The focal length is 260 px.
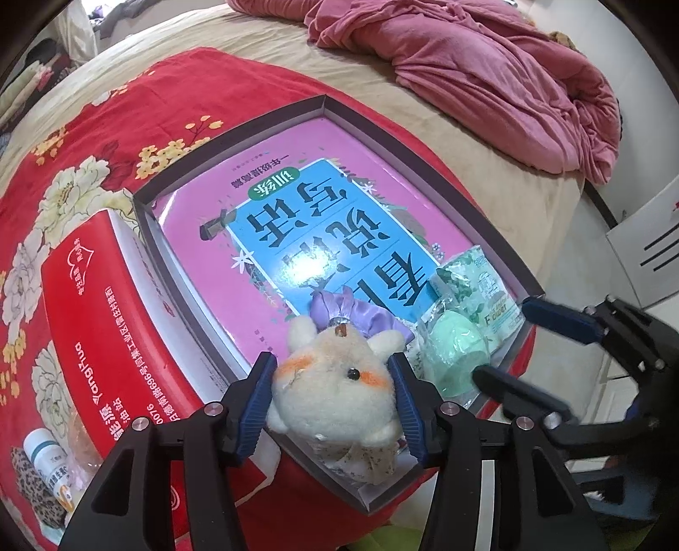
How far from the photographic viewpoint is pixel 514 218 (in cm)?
25.3

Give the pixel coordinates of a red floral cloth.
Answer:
(106, 140)

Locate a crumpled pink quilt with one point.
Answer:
(488, 81)

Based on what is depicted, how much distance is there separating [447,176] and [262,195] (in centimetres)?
18.2

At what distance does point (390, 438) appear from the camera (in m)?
0.094

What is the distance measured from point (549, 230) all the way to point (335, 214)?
0.987ft

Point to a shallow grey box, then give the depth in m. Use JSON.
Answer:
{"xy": [225, 148], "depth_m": 0.210}

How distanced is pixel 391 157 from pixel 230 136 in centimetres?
15.8

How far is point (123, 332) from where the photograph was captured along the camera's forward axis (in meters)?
0.089

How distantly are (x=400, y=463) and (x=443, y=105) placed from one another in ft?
1.387

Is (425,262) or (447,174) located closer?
(425,262)

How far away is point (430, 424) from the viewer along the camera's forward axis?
71mm

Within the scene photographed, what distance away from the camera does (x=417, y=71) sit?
27.5 centimetres

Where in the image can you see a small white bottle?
[47,462]

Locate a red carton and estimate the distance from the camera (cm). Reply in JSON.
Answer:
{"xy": [110, 318], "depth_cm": 8.9}

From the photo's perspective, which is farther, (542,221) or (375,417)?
(542,221)

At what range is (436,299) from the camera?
196mm

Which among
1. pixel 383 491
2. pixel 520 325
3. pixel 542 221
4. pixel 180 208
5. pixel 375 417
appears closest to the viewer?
pixel 375 417

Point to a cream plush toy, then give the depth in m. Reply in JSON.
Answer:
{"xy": [335, 382], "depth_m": 0.097}

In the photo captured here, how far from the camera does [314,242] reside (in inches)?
7.86

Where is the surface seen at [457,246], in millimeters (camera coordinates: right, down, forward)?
(110, -39, 216)

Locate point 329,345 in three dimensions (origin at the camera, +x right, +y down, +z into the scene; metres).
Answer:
(-0.002, 0.023, 0.106)

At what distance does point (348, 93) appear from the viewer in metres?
0.297
